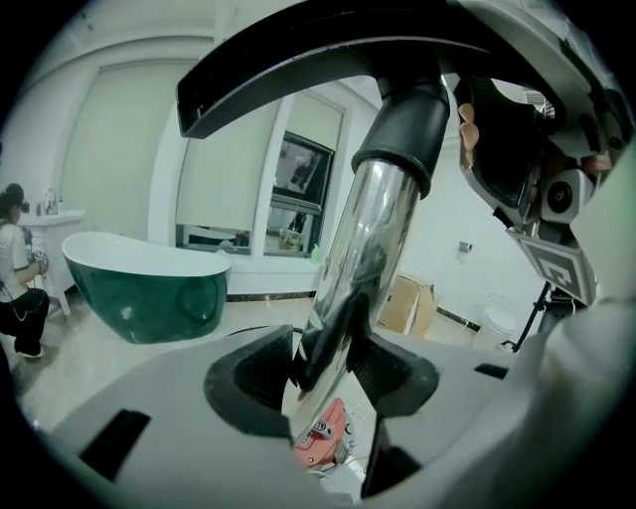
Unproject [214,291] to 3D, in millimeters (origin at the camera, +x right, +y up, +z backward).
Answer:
(-716, -274, -876)

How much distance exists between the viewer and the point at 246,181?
52.15 inches

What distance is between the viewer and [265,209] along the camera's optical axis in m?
1.367

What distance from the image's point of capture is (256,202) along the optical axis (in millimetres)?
1391

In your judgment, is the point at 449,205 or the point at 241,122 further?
the point at 449,205

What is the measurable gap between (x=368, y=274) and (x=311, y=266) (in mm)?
1670

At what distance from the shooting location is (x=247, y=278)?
1389 millimetres

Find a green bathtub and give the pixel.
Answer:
(139, 288)

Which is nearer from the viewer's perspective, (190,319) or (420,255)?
(190,319)

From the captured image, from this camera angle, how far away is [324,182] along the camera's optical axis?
1.837 metres

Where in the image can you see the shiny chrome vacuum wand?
[362, 239]

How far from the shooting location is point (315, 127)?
59.76 inches

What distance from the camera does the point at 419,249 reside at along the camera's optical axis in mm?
2089

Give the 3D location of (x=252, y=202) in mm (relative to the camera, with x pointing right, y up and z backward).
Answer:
(-679, 499, -1406)

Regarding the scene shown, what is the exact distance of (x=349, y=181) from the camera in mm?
1709

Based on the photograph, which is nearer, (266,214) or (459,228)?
(266,214)

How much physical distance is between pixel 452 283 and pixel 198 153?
132.30 inches

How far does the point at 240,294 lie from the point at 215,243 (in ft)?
2.809

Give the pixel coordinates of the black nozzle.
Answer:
(298,60)

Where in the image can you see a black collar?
[402,124]

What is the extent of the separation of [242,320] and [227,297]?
340 mm
